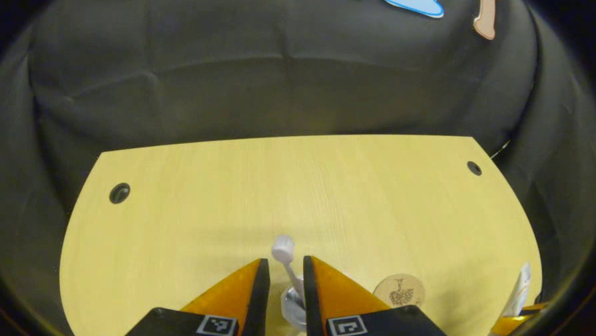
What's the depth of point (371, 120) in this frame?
The camera sees point (371, 120) at a depth of 56.9cm.
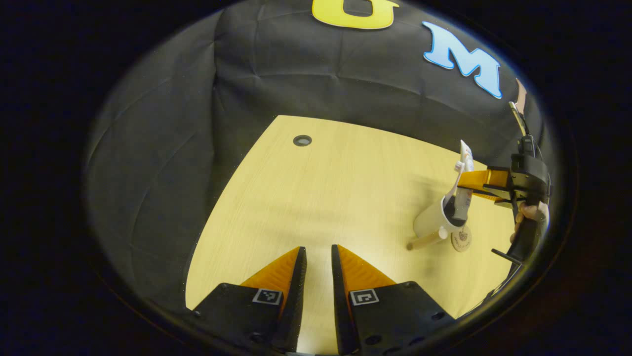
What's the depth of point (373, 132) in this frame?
The camera sees point (373, 132) at a depth of 57.5cm.
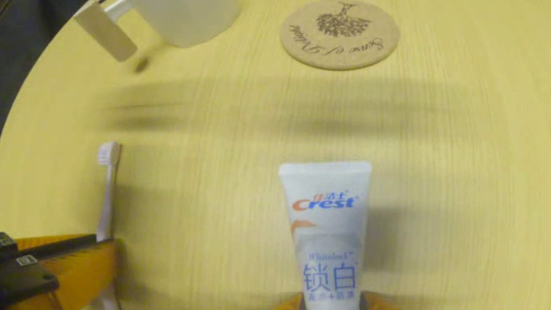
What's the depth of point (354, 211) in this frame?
The camera sees point (354, 211) at a depth of 11.0cm.
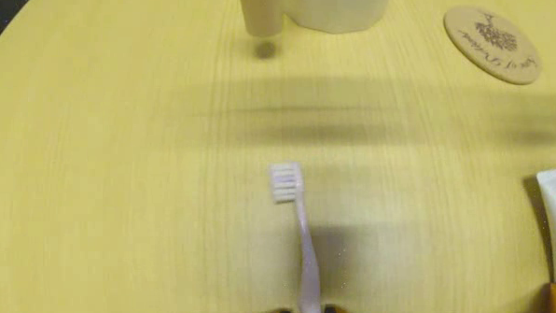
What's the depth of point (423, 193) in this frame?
The camera sees point (423, 193) at a depth of 15.2cm.
